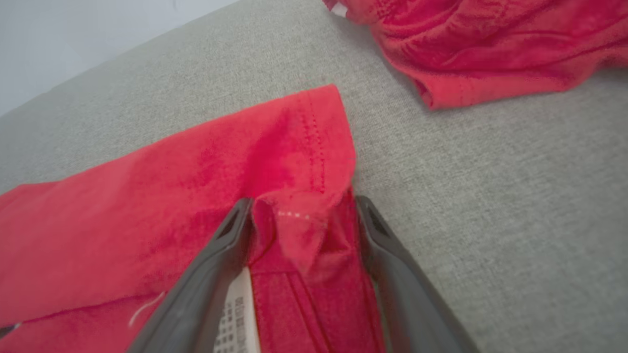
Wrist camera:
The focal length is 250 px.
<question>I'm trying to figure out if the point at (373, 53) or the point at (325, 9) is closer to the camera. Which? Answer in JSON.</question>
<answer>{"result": "point at (373, 53)"}</answer>
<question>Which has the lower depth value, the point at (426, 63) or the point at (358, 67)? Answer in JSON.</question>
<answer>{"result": "point at (426, 63)"}</answer>
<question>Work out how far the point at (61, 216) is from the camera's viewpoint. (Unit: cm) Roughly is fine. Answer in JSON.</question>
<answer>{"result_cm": 12}</answer>
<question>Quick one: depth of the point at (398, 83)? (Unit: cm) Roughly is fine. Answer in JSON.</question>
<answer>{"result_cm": 12}</answer>
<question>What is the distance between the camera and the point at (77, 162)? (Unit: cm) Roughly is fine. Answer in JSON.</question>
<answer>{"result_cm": 15}</answer>
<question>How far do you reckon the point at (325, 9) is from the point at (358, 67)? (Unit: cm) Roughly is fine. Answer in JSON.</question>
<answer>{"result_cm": 8}</answer>
